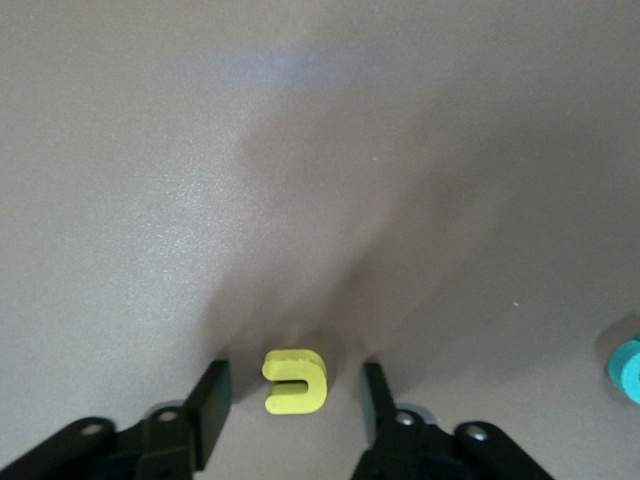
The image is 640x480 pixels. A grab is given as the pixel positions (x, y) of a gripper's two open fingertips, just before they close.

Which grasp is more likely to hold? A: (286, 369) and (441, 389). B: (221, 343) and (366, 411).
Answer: B

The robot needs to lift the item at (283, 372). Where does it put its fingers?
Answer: [[240, 380], [353, 378]]

